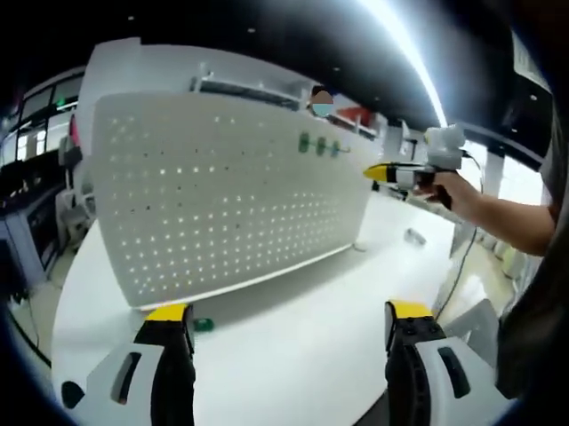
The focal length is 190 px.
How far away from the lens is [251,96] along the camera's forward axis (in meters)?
2.320

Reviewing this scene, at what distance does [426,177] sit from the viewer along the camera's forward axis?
0.776 ft

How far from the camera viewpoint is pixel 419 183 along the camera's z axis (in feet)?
0.830

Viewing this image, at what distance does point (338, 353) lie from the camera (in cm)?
25.8

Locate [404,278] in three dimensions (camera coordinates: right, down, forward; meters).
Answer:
(0.362, 0.190, 0.484)

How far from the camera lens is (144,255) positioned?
0.238 m

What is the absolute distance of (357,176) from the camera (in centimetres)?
52.6

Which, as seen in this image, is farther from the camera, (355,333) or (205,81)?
(205,81)

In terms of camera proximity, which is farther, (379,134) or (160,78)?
(379,134)

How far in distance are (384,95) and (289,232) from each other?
13.772 feet

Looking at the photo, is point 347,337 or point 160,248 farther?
point 347,337

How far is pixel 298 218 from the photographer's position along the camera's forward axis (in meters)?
0.429

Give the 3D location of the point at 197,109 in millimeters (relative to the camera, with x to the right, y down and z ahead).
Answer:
(-127, -153, 215)

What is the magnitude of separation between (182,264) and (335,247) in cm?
45.4

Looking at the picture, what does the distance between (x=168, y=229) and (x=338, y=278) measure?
0.415m

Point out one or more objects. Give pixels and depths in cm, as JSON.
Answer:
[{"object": "white table", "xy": [294, 337], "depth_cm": 28.8}, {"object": "hooks", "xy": [319, 145], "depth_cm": 38.5}]

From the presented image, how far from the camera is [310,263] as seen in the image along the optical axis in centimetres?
52.6

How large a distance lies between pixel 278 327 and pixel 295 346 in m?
0.052
